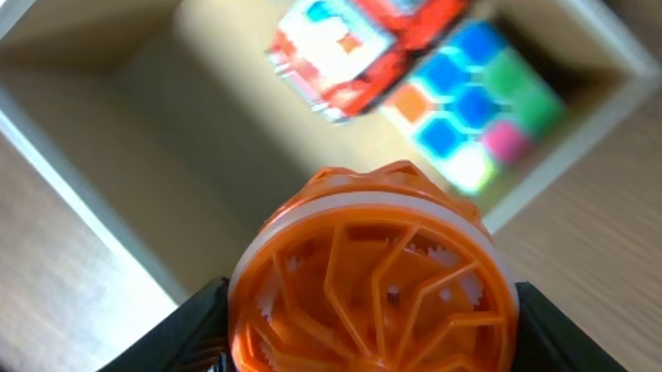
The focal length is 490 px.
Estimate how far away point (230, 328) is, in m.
0.08
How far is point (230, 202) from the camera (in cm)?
28.1
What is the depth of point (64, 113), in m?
0.22
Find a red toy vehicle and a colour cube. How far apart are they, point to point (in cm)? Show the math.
Red toy vehicle: at (375, 12), depth ≈ 20.3 cm
Colour cube: at (476, 108), depth ≈ 21.0 cm
Offset in the image plane ≈ 5.8 cm
Depth offset = 21.0 − 20.3 = 0.7 cm
Distance = √(offset in the image plane² + depth offset²) = √(5.8² + 0.7²) = 5.8 cm
